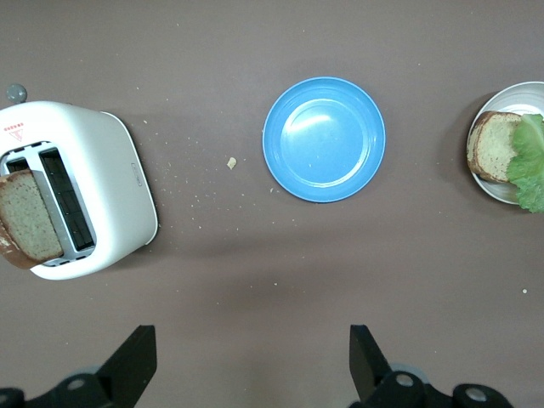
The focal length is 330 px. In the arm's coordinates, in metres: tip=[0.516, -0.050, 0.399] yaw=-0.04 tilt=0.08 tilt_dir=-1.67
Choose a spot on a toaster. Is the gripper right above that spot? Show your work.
Toaster: at (78, 150)
Going straight down, the gripper lands at: (269, 203)
Offset right in the image ≈ -0.226 m
Offset up in the image ≈ 0.093 m
Image right, in the arm's axes = (cos(yaw), sin(yaw)) = (cos(-0.04), sin(-0.04)) = (0.999, -0.040)
Image up, in the arm's axes = (-sin(yaw), cos(yaw)) = (0.040, 0.999)
Move = offset right × image right + offset up × image up = -0.226 × (0.999, -0.040) + 0.093 × (0.040, 0.999) = (-0.222, 0.102) m
Target = tip + move = (0.516, -0.050) + (-0.222, 0.102) = (0.294, 0.052) m
Length of the move = √((-0.222)² + 0.102²) = 0.244 m
Lined up (within 0.02 m)? 0.244 ≥ 0.02, so no
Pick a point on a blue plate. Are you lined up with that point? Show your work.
Blue plate: at (324, 132)
Going straight down, the gripper lands at: (269, 203)
Offset right in the image ≈ 0.091 m
Offset up in the image ≈ 0.118 m
Image right, in the arm's axes = (cos(yaw), sin(yaw)) = (cos(-0.04), sin(-0.04)) = (0.999, -0.040)
Image up, in the arm's axes = (-sin(yaw), cos(yaw)) = (0.040, 0.999)
Move = offset right × image right + offset up × image up = 0.091 × (0.999, -0.040) + 0.118 × (0.040, 0.999) = (0.096, 0.114) m
Target = tip + move = (0.516, -0.050) + (0.096, 0.114) = (0.612, 0.064) m
Length of the move = √(0.096² + 0.114²) = 0.149 m
Lined up (within 0.02 m)? 0.149 ≥ 0.02, so no
